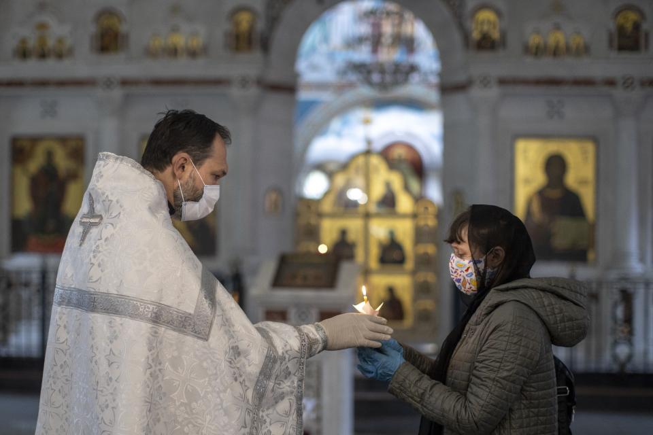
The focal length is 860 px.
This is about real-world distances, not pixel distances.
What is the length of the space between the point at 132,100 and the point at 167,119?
9720 mm

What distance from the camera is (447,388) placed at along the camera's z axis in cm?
271

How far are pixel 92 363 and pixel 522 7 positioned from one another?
33.5ft

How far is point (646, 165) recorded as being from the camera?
37.7 feet

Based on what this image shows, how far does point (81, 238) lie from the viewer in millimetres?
2613

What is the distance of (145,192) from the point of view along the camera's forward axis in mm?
2572

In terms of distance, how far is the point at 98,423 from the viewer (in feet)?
8.20

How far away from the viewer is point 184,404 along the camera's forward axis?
252 centimetres

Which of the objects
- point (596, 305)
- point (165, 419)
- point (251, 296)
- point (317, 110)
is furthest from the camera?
point (317, 110)

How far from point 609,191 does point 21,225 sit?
8.12 metres

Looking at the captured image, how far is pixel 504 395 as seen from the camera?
256 centimetres

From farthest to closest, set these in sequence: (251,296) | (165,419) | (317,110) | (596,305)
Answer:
(317,110)
(596,305)
(251,296)
(165,419)

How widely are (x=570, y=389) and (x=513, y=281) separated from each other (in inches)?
20.2

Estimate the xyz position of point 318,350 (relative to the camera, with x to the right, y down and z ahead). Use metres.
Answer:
(-0.03, 0.43, 2.80)

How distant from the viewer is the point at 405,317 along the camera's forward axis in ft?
43.0

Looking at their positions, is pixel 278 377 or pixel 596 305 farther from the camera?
pixel 596 305

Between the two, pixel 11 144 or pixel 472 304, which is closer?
pixel 472 304

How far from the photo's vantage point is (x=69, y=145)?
1214 centimetres

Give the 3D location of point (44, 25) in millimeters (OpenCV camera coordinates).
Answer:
(-3919, -2671, 11969)

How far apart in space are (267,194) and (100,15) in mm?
3380

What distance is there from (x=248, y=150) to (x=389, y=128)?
8.70 m

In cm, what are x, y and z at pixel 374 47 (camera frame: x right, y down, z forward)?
(78, -277, 1403)
